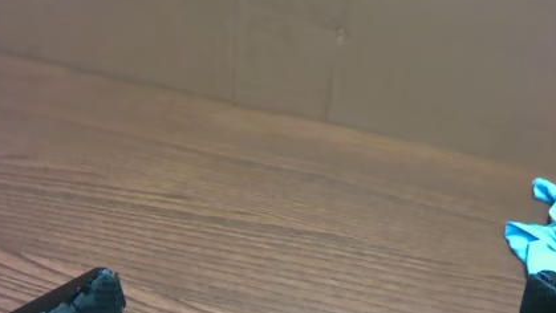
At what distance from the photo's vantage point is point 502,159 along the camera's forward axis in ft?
1.905

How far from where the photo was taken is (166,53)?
0.676 meters

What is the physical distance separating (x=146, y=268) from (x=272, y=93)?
0.357 meters

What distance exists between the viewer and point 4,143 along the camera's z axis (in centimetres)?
50.9

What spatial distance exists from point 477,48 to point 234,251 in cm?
39.6

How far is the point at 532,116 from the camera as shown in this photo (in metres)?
0.541

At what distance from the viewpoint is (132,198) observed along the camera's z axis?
0.439 meters

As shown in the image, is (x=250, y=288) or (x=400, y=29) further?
(x=400, y=29)

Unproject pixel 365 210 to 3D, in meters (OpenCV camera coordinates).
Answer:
(0.093, 0.056, 0.451)

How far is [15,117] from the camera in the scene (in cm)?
57.0

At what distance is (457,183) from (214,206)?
0.963 ft

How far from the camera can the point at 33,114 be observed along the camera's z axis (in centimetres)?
58.2

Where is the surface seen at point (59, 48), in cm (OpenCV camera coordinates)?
(-35.8, -17.9, 73.6)

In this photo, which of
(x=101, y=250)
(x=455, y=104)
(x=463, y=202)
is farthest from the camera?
(x=455, y=104)

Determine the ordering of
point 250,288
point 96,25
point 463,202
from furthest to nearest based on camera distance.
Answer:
point 96,25 > point 463,202 > point 250,288

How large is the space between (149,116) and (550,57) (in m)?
0.533

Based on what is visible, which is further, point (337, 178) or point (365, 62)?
point (365, 62)

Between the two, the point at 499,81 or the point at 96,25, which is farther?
the point at 96,25

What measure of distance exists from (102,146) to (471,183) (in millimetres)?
447

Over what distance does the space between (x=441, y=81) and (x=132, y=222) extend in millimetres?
417

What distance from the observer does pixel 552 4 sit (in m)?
0.478

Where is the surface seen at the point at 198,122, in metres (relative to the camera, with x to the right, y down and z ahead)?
(-0.107, -0.047, 0.602)

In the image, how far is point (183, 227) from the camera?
1.330ft
